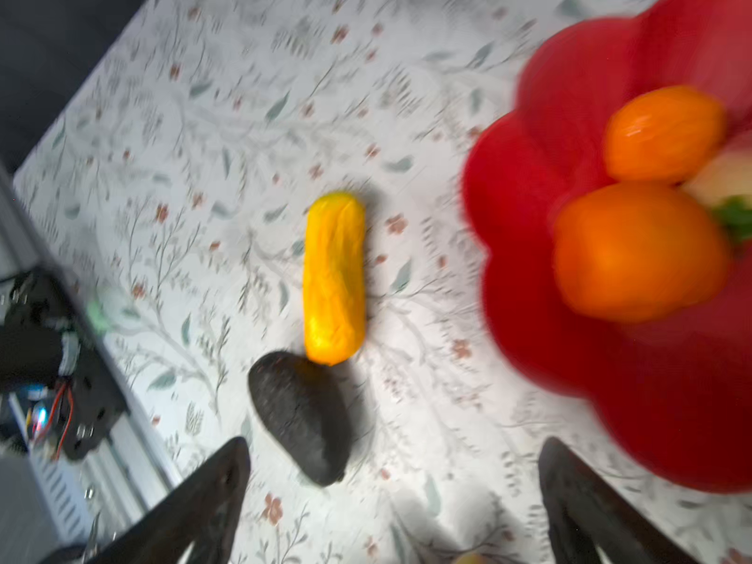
<question>Measured against the red scalloped fruit bowl at x=723, y=390, does the yellow-orange gourd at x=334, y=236 sit left or right in the frame?</question>
<answer>left</answer>
<question>Will moving the gripper forward by 0.1m overshoot the red scalloped fruit bowl at x=723, y=390 at the fingertips?</question>
<answer>Yep.</answer>
<question>The red scalloped fruit bowl at x=723, y=390 doesn't move. Which direction in the frame, up or down, does the yellow-orange gourd have to travel to reach it?</question>
<answer>down</answer>
<question>Would the fingertips stop short of the yellow-orange gourd with the gripper advancing 0.3m?</question>
<answer>Nope.</answer>
